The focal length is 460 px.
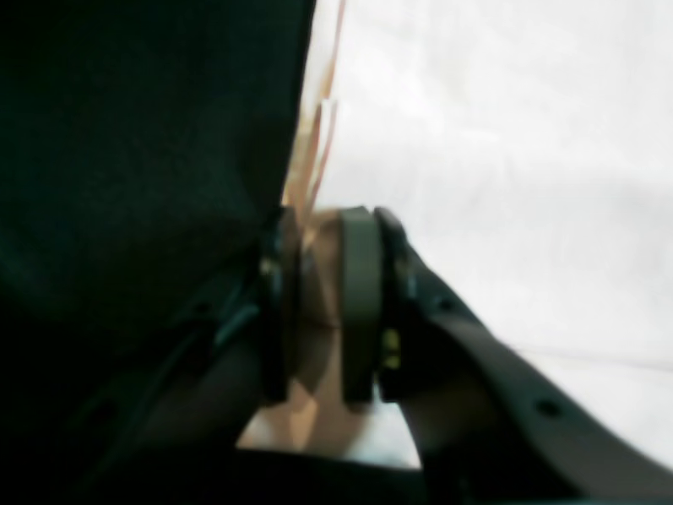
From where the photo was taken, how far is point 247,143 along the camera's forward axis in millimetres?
127

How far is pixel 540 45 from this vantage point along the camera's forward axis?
142 mm

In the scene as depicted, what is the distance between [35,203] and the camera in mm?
119

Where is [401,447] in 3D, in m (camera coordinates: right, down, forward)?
(0.015, 0.046, 0.108)

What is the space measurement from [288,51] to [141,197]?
0.061 meters

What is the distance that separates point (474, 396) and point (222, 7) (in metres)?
0.131

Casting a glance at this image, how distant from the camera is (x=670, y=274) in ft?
0.409

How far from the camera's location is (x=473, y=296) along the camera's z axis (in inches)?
4.69

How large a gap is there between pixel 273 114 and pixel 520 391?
0.098 m

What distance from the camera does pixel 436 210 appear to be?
0.409ft

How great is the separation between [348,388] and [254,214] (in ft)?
0.169

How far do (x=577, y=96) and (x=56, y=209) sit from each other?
150mm

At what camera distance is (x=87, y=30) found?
0.441 ft

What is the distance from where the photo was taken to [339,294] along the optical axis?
10.1 centimetres

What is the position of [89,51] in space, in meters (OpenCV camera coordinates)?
(-0.072, -0.058, 0.132)

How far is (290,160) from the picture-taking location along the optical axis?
0.127 m

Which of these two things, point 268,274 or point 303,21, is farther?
point 303,21

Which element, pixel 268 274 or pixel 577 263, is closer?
pixel 268 274

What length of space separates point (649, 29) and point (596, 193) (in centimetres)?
6.3

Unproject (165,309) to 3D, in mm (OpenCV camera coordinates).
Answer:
(-43, 14, 114)
